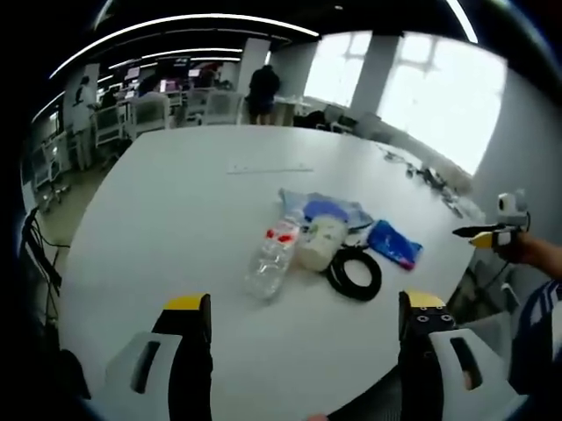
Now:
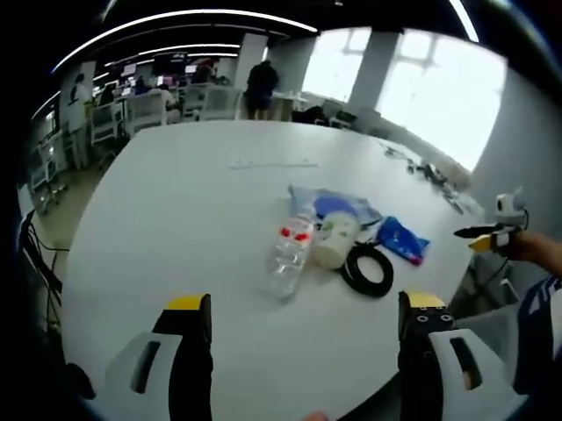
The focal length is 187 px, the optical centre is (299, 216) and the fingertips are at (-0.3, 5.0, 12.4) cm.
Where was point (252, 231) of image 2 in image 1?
[241, 234]
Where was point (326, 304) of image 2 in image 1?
[309, 306]
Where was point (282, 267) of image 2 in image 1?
[263, 267]
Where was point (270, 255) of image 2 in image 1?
[254, 256]
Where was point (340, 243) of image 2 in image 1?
[325, 245]
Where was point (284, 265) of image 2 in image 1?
[266, 265]
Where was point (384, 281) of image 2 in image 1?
[371, 284]
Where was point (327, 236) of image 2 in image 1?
[311, 238]
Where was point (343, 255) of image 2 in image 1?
[328, 258]
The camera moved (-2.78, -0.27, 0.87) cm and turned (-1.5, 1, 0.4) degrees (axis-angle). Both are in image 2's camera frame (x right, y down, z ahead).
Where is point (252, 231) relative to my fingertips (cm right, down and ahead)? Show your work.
Match in image 1: (241, 234)
Lens distortion: too large to triangulate
Depth by eye ≈ 32.9 cm
Right of the camera ≈ -8.4 cm
Down from the camera ≈ 2.8 cm
Offset = (right, down, depth) − fingertips = (-8.4, 2.8, 32.9) − (-0.3, 5.0, 12.4) = (-8.1, -2.2, 20.5) cm
Between the fingers? no
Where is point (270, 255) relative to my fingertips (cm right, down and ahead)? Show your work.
Match in image 1: (254, 256)
Lens distortion: too large to triangulate
Depth by eye ≈ 27.3 cm
Right of the camera = (x − centre x) × depth / focal length = (270 − 299) × 27.3 / 187 = -4.2 cm
Down from the camera = (y − centre y) × depth / focal length = (255 − 216) × 27.3 / 187 = 5.7 cm
Offset = (right, down, depth) − fingertips = (-4.2, 5.7, 27.3) − (-0.3, 5.0, 12.4) = (-3.9, 0.7, 14.9) cm
Between the fingers? no
